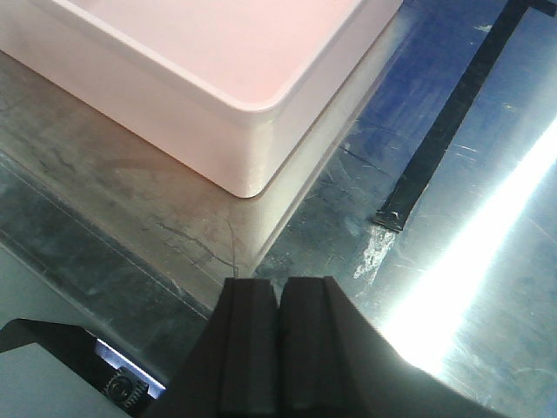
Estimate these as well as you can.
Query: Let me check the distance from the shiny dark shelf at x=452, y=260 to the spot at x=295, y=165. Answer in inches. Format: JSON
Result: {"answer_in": 4.2}
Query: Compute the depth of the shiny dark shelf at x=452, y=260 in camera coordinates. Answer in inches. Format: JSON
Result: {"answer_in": 9.7}
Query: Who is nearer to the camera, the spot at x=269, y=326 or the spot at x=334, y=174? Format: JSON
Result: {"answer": "spot at x=269, y=326"}
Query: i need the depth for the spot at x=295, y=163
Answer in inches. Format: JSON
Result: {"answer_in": 10.6}
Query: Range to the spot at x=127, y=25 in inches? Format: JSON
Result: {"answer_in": 12.1}
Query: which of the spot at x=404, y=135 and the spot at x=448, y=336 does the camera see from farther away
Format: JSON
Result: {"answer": "spot at x=404, y=135"}
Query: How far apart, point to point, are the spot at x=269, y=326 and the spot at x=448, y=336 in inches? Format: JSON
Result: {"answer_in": 6.7}
